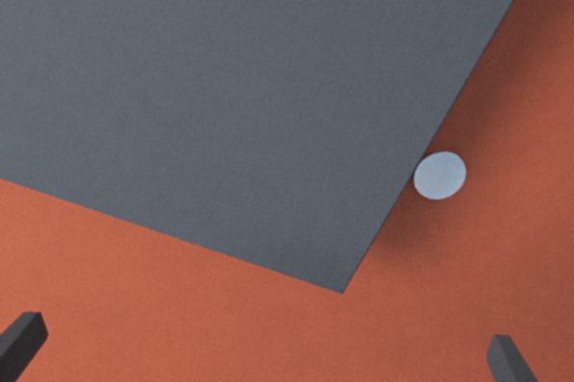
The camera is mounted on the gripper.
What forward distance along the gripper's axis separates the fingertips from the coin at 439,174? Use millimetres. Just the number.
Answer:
96
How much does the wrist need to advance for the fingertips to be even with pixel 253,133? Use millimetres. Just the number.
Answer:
52
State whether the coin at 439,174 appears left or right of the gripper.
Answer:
right
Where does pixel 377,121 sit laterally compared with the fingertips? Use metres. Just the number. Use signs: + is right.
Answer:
0.028
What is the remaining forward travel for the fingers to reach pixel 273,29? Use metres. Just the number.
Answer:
0.052
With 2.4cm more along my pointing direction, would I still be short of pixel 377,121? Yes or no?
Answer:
yes
